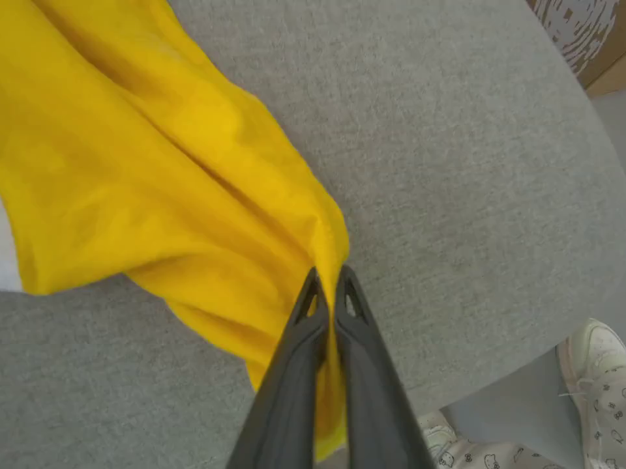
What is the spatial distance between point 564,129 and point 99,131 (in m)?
0.230

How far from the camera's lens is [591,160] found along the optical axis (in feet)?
0.575

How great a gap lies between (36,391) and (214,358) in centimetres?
6.2

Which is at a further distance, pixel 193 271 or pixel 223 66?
pixel 223 66

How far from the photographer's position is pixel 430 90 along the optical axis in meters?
0.163

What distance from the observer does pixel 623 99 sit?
0.626m

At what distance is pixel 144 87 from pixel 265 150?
0.055 m

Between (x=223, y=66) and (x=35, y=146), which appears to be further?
(x=223, y=66)

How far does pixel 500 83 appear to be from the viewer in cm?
17.2

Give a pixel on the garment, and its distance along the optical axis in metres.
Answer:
[145, 169], 0.122 metres

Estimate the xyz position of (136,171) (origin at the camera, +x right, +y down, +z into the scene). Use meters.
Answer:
(-0.065, -0.023, 0.122)

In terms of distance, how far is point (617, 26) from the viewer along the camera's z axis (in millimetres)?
483

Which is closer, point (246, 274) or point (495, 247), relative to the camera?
point (246, 274)

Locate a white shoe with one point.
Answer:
[595,352]

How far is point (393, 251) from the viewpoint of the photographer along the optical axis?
0.149 metres

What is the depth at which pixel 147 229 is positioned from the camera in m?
0.114

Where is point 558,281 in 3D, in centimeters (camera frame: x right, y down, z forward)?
(13.1, 2.5, 16.3)

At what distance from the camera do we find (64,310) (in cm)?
12.1

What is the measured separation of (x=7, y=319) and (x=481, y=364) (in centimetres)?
19.8
